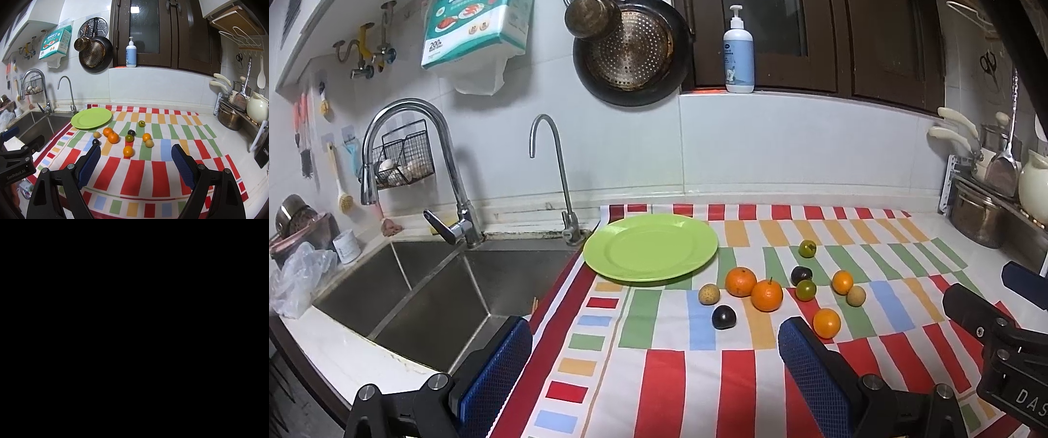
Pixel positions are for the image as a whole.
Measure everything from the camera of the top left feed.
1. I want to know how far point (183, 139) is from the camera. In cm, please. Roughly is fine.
The camera is 38 cm from point (183, 139).
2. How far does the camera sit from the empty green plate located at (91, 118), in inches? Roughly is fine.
Maybe 20 in.
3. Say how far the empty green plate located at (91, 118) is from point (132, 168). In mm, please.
Best guess: 359 mm.
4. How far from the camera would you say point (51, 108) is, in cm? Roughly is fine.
60 cm, roughly.
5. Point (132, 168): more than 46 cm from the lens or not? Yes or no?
no
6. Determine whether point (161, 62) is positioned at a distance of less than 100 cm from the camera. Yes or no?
yes
